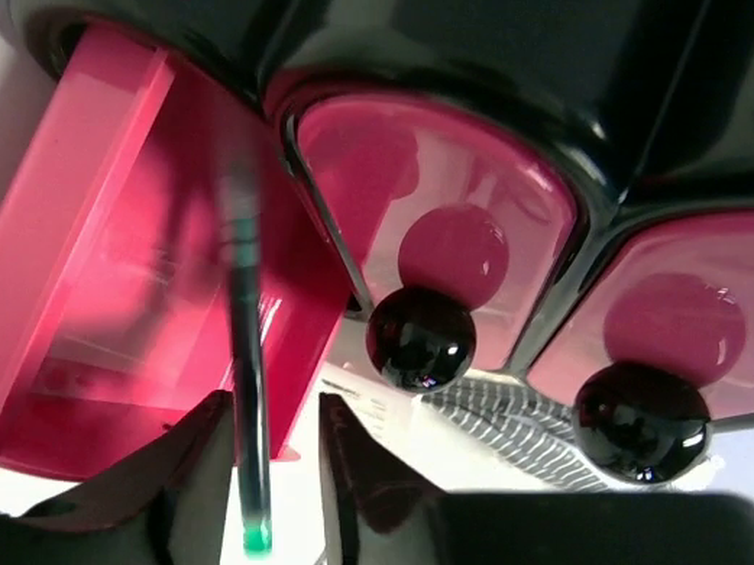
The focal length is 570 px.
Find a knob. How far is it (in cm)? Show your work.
Pixel: (420, 338)
Edges: (368, 323), (472, 358)
Span in the image = √((472 - 368)² + (358 - 323)²) = 110 px
Real span ≈ 3.0 cm
Depth = focal length × real span / span in the image = 570 × 3.0 / 110 = 15.5 cm
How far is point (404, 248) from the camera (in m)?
0.128
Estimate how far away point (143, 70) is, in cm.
9.8
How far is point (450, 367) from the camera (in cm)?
15.4
